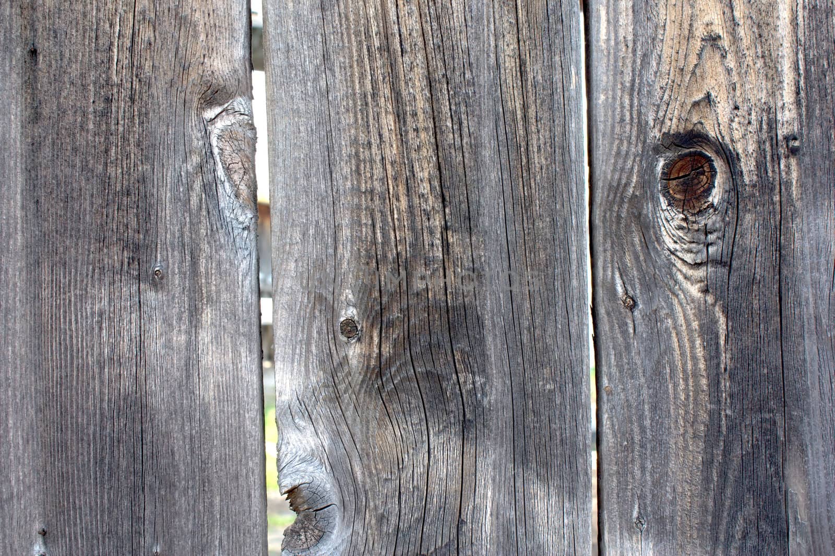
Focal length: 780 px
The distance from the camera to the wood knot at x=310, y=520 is 0.35m.
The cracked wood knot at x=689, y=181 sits 0.34m from the camera.
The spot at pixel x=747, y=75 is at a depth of 0.34m.
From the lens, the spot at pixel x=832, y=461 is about 0.35m away.
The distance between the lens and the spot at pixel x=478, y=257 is 0.34m.
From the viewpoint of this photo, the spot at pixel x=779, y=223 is 0.34m away.
